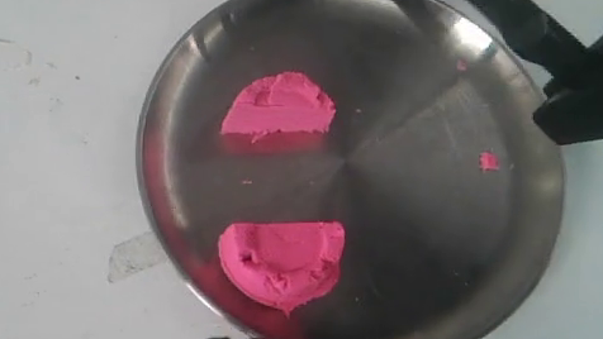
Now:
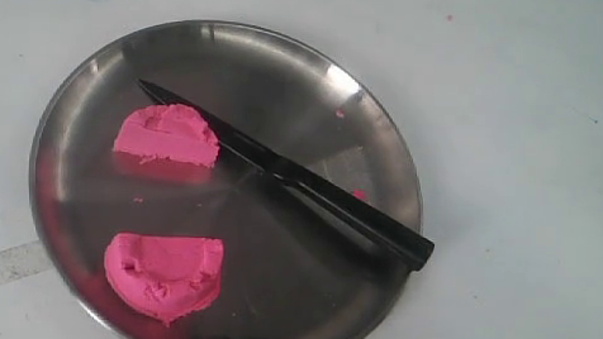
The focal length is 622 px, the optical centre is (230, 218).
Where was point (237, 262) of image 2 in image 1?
[357, 243]
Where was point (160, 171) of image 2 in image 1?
[268, 149]
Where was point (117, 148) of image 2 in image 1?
[225, 130]
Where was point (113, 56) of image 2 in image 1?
[211, 28]
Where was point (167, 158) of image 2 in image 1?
[279, 131]
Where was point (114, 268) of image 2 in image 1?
[231, 260]
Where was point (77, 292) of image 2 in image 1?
[192, 283]
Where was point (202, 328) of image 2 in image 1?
[324, 316]
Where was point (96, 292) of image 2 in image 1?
[212, 283]
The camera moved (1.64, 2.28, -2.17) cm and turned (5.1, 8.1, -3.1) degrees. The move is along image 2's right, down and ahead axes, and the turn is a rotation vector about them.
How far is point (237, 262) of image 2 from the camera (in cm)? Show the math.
Same point in image 1: (357, 243)
Lens distortion: small
Corrected for the turn = (357, 243) rotated by (-5.1, -8.1, 3.1) degrees = (265, 302)
Parallax in y = 302 - 262 = 40 px
Pixels from centre = 302 - 218 = 84 px
Depth = (focal length × move down - pixels from centre × move ahead) / parallax = (622 × 2.28 - 84 × (-2.17)) / 40 = (1418.16 - (-182.28)) / 40 = 1600.44 / 40 = 40.0 cm
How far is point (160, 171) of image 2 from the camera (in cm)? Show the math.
Same point in image 1: (268, 149)
Lens distortion: small
Corrected for the turn = (268, 149) rotated by (-5.1, -8.1, 3.1) degrees = (182, 204)
Parallax in y = 204 - 171 = 33 px
Pixels from centre = 204 - 218 = -14 px
Depth = (focal length × move down - pixels from centre × move ahead) / parallax = (622 × 2.28 - (-14) × (-2.17)) / 33 = (1418.16 - 30.38) / 33 = 1387.78 / 33 = 42.1 cm
